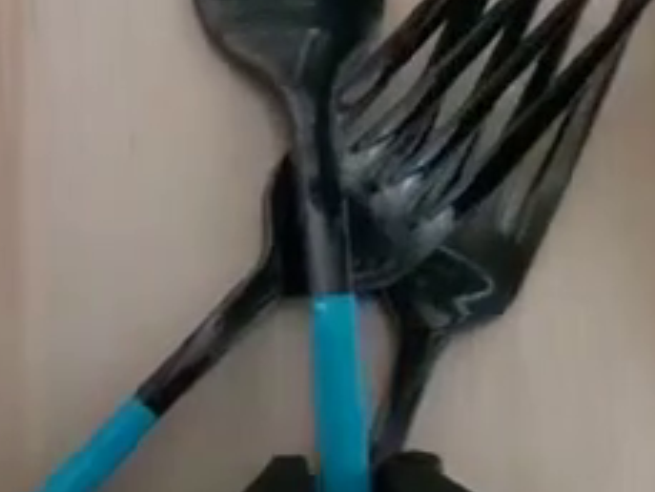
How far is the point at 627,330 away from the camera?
0.12m

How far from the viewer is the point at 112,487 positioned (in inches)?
4.03

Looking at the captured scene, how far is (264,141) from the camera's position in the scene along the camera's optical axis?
115 millimetres

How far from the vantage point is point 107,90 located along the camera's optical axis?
0.373 ft

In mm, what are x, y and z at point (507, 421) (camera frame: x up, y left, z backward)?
(-21, -22, -112)

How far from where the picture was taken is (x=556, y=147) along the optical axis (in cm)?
11.7

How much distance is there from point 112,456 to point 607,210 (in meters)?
0.07

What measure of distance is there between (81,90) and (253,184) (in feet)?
0.08

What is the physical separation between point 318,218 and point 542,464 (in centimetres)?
4.0

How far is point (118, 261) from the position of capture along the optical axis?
0.357ft

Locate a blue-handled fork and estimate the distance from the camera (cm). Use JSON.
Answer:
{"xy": [327, 298], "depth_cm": 10.5}

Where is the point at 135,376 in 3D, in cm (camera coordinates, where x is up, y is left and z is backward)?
(-1.5, 2.2, -10.6)

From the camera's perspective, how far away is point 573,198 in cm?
12.1

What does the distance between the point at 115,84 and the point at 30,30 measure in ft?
0.04

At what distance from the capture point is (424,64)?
11.8cm
